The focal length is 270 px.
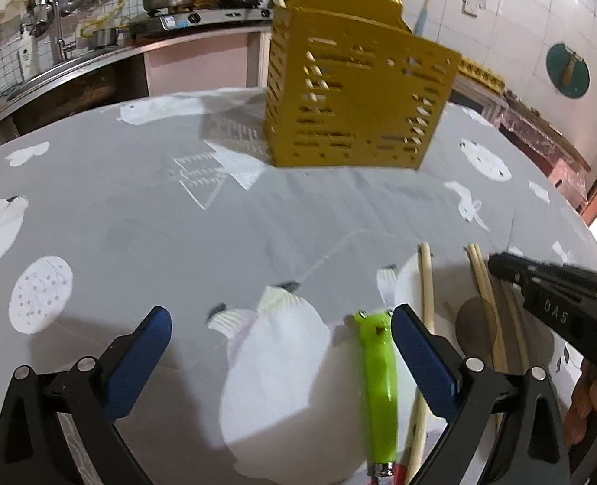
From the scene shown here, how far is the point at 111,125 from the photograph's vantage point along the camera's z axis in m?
0.223

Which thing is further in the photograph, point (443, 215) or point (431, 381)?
point (443, 215)

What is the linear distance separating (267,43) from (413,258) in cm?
129.8

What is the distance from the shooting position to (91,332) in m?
0.106

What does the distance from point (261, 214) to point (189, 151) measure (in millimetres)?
97

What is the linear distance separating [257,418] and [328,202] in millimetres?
148

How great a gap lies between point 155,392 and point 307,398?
0.072 metres

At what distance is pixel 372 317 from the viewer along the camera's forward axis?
0.132 meters

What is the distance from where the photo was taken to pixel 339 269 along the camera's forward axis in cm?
15.9

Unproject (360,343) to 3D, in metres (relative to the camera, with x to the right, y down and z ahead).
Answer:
(0.033, 0.053, 0.131)

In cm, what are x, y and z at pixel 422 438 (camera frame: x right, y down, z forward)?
(6.3, 9.6, 9.5)

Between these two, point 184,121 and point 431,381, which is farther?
point 184,121

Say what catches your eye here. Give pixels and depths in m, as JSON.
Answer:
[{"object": "grey patterned tablecloth", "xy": [128, 226], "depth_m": 0.152}]

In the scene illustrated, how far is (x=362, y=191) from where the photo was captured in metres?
0.208

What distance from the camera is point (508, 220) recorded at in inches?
8.83

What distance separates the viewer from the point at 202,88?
3.184 ft

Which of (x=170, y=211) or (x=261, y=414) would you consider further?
(x=170, y=211)

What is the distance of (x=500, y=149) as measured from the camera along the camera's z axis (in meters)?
0.355
